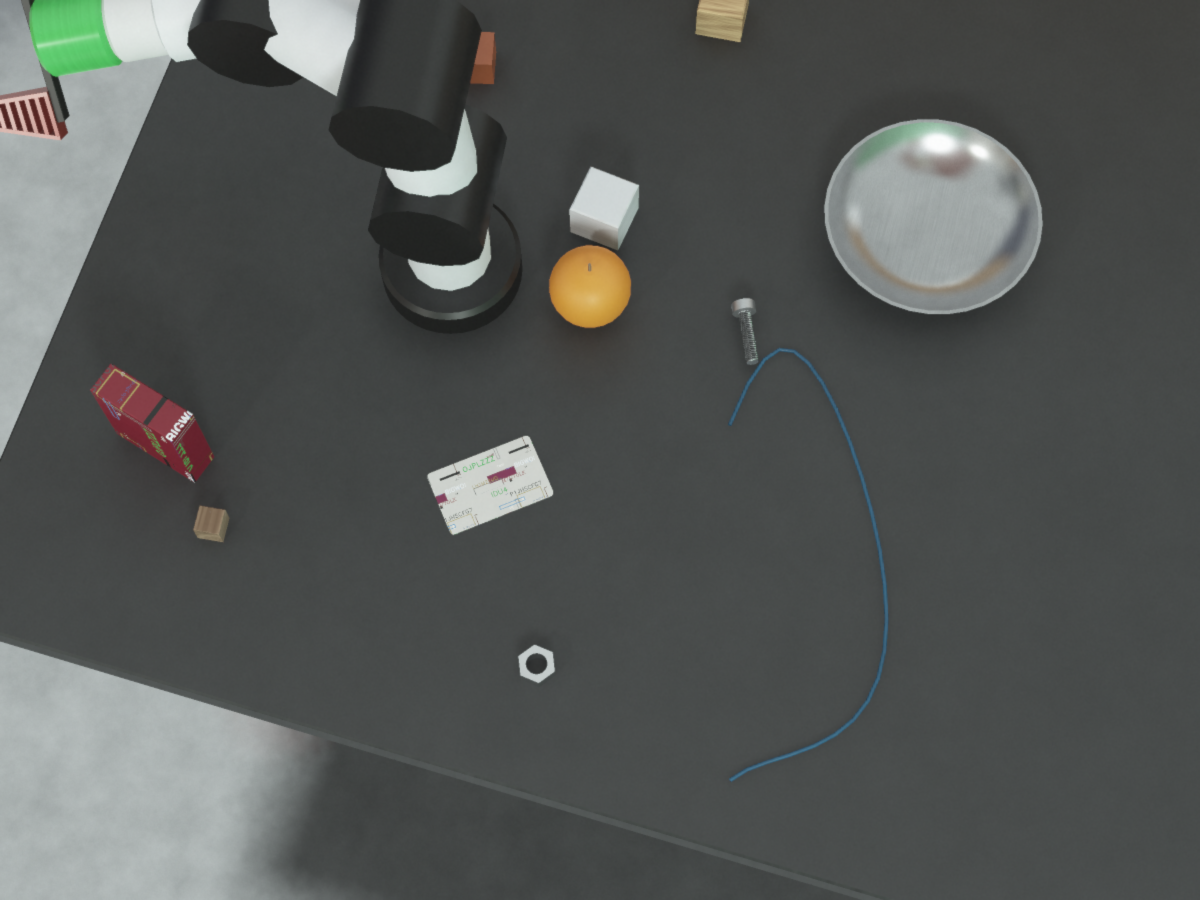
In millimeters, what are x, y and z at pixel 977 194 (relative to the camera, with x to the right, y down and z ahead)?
(308, -209, 1716)

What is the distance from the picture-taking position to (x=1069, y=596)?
1602mm

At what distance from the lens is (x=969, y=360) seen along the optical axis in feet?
5.48

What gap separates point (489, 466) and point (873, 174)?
0.40 m

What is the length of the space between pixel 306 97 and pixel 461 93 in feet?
1.27

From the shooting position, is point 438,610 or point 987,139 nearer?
point 438,610

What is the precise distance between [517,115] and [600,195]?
0.415 feet

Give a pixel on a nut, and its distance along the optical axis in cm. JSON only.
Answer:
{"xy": [531, 655], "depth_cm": 157.7}

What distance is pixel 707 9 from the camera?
174.2cm

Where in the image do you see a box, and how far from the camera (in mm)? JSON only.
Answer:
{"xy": [152, 422], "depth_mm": 1557}

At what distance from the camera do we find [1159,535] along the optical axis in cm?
161.9

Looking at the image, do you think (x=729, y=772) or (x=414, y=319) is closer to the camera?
(x=729, y=772)

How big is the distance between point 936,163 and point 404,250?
0.46m

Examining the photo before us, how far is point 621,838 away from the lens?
7.393 feet

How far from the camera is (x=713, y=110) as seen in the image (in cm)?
175.2

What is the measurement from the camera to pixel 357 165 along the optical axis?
173.6 centimetres

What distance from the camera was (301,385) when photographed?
5.469ft

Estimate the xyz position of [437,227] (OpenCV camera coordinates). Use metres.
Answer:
(-0.118, -0.161, 1.521)
